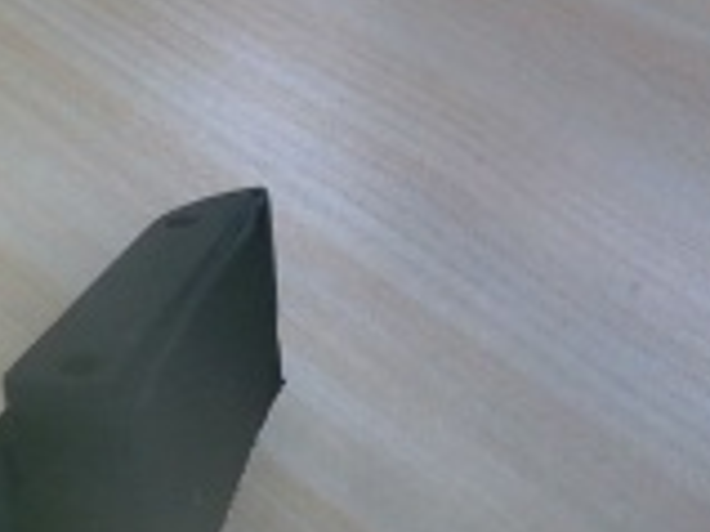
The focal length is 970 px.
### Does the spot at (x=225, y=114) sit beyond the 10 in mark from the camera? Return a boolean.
False

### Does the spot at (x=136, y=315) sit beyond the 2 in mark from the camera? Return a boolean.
True

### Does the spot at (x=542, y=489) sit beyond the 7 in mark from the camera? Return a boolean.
False

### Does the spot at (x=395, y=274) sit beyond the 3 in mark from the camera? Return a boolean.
True

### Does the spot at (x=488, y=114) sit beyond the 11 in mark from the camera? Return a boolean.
False

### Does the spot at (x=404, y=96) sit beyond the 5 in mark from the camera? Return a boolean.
True

